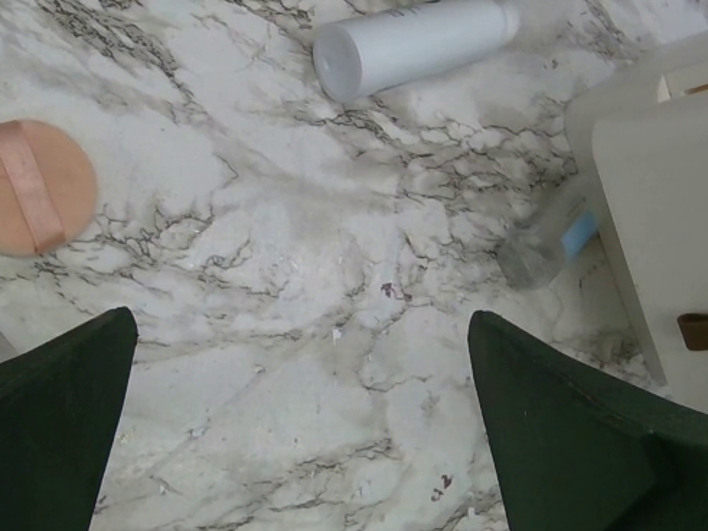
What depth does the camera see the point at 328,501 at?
The depth of the point at 328,501 is 33.1 cm.

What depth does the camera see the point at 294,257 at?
The depth of the point at 294,257 is 32.1 cm.

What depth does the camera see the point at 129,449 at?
The depth of the point at 129,449 is 26.9 cm.

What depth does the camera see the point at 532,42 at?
The depth of the point at 532,42 is 44.2 cm.

